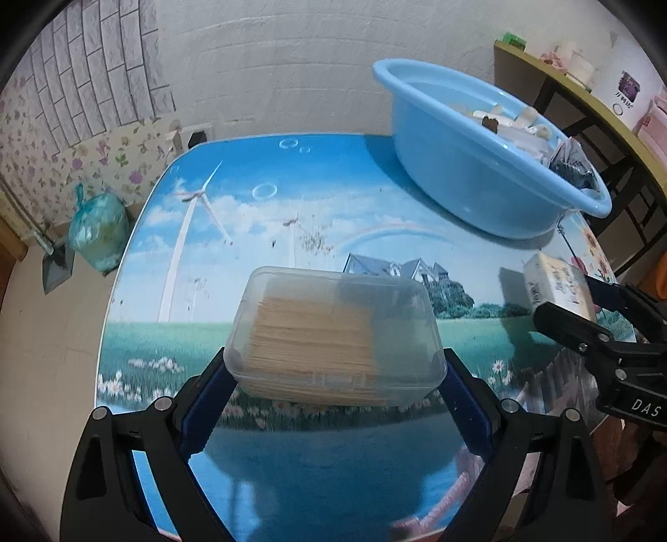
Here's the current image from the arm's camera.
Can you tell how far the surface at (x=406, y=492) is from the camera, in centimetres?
The surface at (x=406, y=492) appears at a camera distance of 9.8 centimetres.
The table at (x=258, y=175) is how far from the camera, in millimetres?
The camera is separated from the table at (x=258, y=175) by 211 millimetres.
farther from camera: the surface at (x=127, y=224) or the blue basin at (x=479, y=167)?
Between the surface at (x=127, y=224) and the blue basin at (x=479, y=167), the one lying at greater depth is the surface at (x=127, y=224).
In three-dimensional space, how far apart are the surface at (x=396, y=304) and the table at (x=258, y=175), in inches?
The distance separating the surface at (x=396, y=304) and the table at (x=258, y=175) is roughly 6.7 inches.
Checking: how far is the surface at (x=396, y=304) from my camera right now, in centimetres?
The surface at (x=396, y=304) is at a depth of 12.1 centimetres.
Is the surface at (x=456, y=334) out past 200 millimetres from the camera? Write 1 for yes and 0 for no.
0
